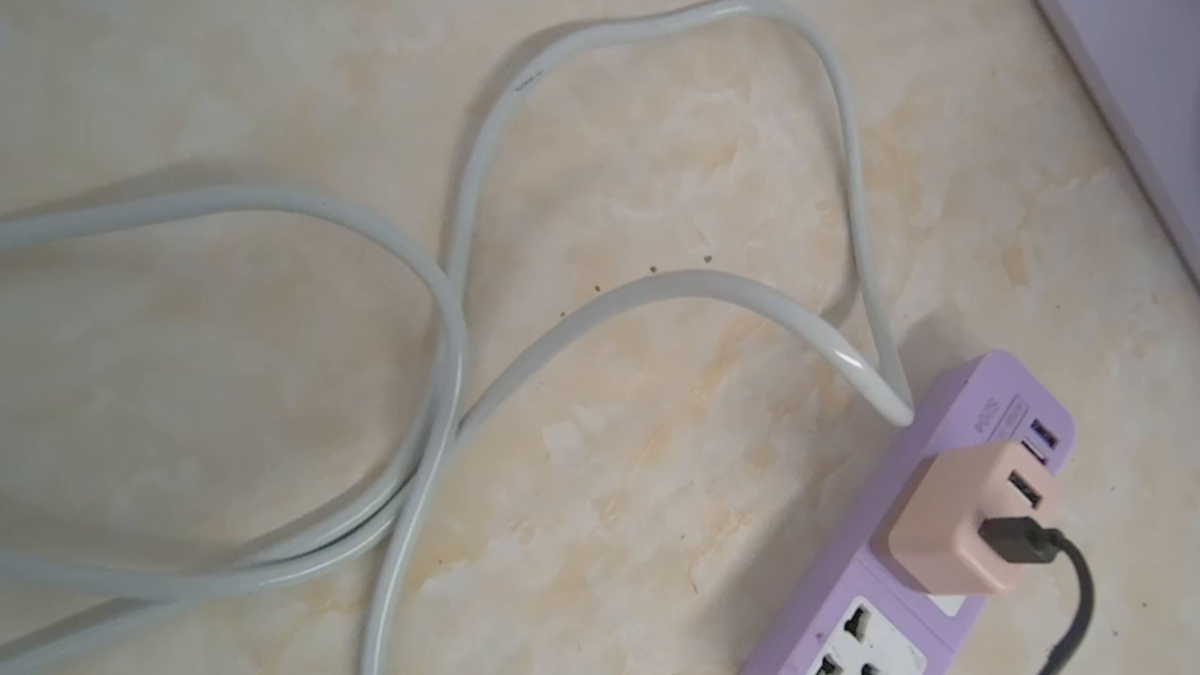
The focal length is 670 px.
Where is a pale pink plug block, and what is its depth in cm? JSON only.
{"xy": [983, 483], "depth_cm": 20.6}
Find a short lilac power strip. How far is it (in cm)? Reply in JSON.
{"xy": [843, 674], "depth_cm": 21.6}
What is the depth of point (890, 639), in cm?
22.3
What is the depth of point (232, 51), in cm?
22.9
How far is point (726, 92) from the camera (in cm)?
28.4
